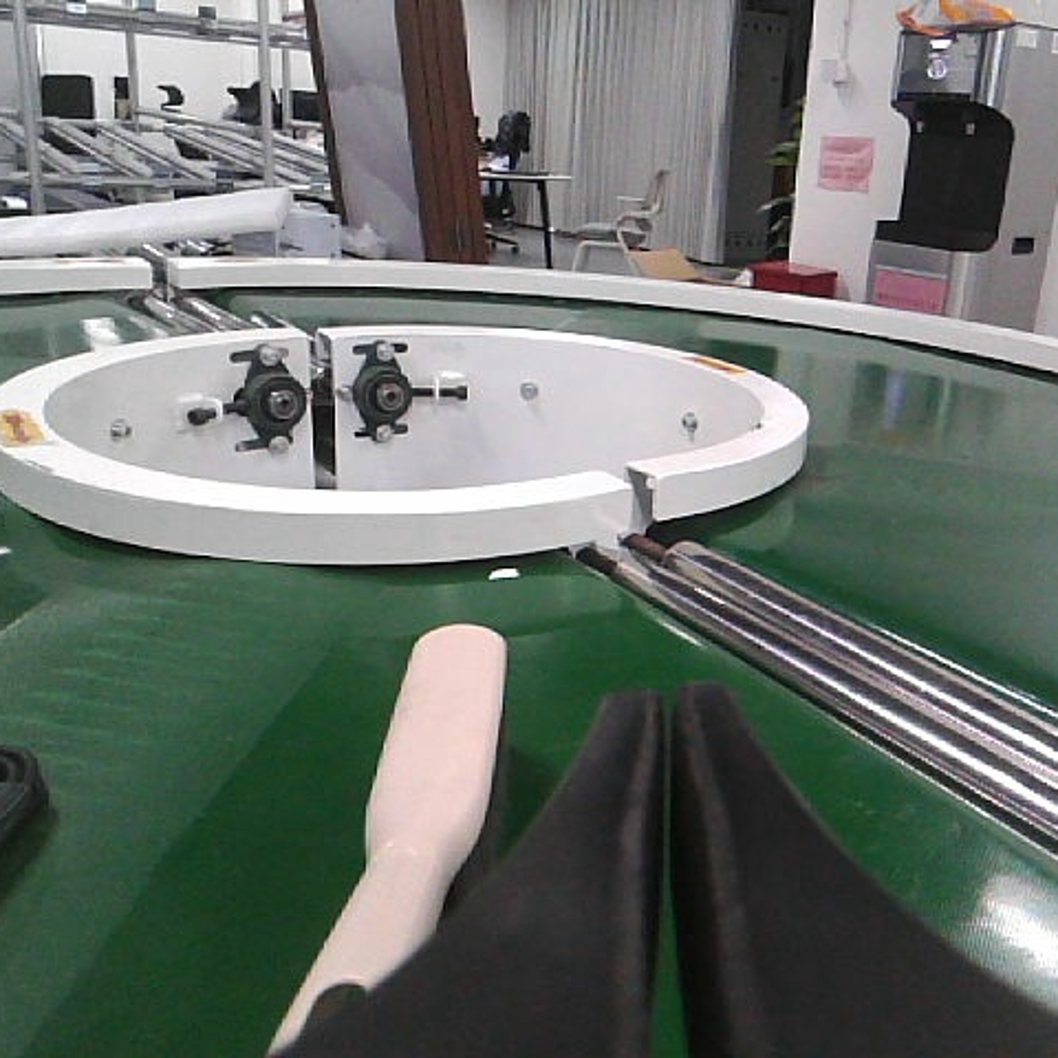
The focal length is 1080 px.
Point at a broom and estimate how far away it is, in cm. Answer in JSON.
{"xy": [428, 772], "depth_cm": 34.4}
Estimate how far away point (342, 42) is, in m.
2.116
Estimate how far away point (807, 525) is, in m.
0.766
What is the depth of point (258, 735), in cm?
46.1
